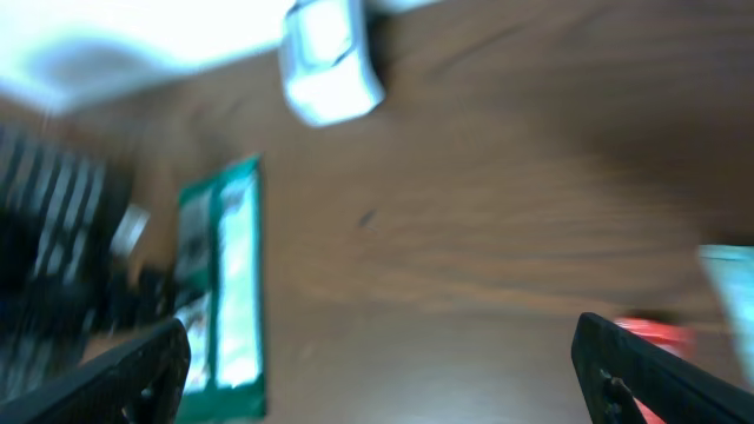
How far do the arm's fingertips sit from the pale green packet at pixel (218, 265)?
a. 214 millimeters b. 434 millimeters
b.
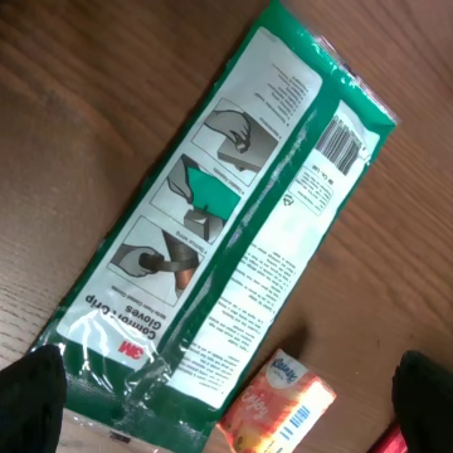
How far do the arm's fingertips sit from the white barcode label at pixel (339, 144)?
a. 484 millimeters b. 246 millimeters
b.
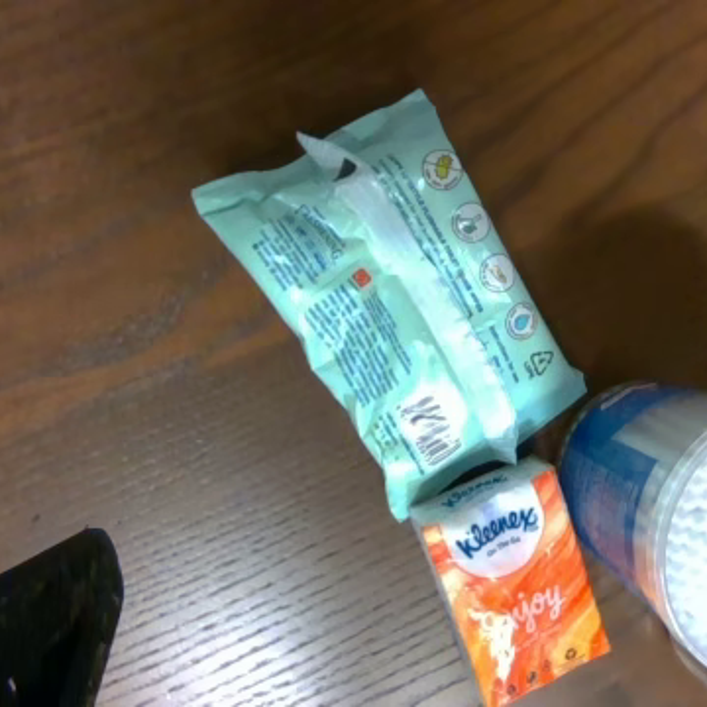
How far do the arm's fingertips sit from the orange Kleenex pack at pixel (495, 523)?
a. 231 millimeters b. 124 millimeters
b.
